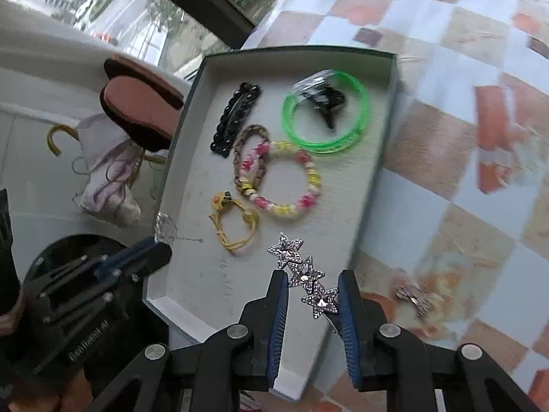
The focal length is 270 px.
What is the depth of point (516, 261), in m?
0.164
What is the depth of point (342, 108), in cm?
22.6
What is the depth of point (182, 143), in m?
0.270
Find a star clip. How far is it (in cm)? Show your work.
Position in the image: (285, 249)
Endpoints: (267, 250), (298, 250)
Apparent size = 298 − 267 = 31 px
Real size ≈ 1.6 cm
Distance from the camera = focal length × real size / apparent size = 270 × 1.6 / 31 = 13.9 cm
